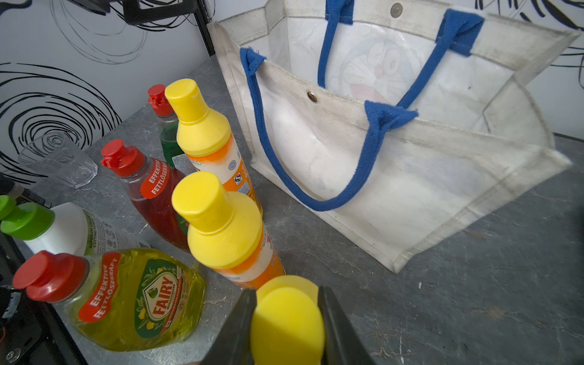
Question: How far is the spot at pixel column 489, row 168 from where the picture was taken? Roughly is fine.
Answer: 13cm

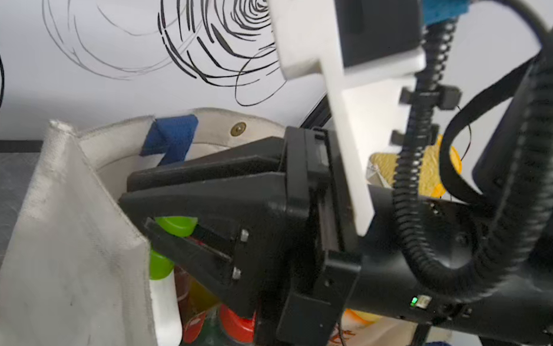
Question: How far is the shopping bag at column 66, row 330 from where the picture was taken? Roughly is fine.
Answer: 20cm

